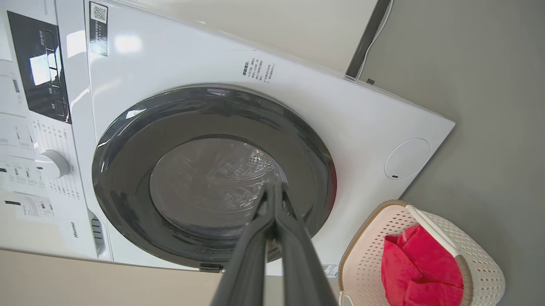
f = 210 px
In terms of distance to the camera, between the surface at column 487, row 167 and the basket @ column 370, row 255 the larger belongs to the basket @ column 370, row 255.
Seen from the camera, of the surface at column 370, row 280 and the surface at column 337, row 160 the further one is the surface at column 370, row 280.
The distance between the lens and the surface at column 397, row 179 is 464 mm.
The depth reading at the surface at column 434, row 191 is 448 mm.
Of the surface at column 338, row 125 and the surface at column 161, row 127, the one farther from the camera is the surface at column 338, row 125.
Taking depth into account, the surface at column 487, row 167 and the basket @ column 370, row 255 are 293 mm apart.
